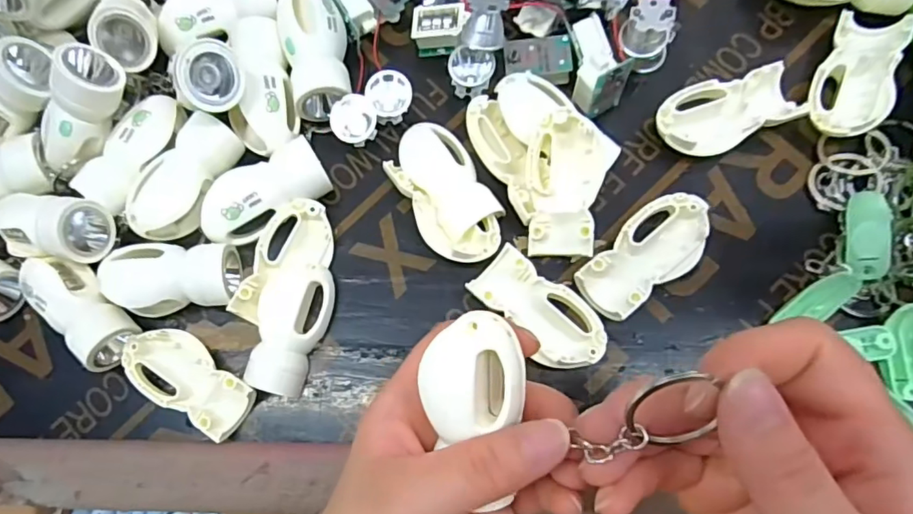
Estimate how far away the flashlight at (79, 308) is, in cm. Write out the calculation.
Opposite edges: (28, 259), (119, 363)
True size ~ 6.8 cm
Size in pixels = sqrt((119 - 28)**2 + (363 - 259)**2) = 138 px
Focal length ~ 540 px
Depth = focal length * true size / size in pixels = 540 * 6.8 / 138 = 26.6 cm
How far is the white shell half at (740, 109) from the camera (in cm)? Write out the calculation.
Opposite edges: (655, 127), (784, 66)
True size ~ 7.0 cm
Size in pixels = sqrt((784 - 655)**2 + (127 - 66)**2) = 143 px
Depth = focal length * true size / size in pixels = 540 * 7.0 / 143 = 26.4 cm
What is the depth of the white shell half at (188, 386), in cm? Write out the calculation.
Opposite edges: (130, 337), (243, 422)
True size ~ 6.9 cm
Size in pixels = sqrt((243 - 130)**2 + (422 - 337)**2) = 141 px
Depth = focal length * true size / size in pixels = 540 * 6.9 / 141 = 26.4 cm
